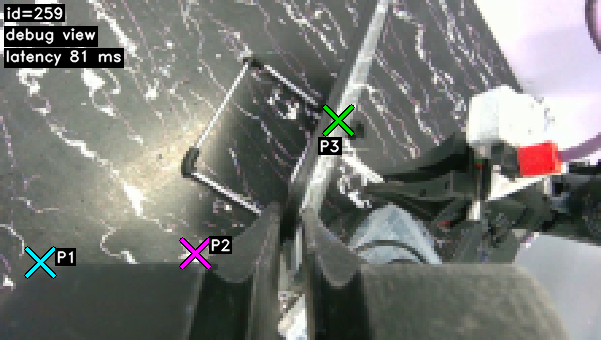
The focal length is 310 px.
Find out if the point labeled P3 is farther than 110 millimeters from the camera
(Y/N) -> Y
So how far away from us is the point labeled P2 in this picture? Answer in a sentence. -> The camera is 286 millimeters from the point labeled P2.
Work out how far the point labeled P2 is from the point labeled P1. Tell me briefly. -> Looks like 116 millimeters.
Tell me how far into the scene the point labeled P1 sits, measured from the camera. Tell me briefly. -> 231 millimeters.
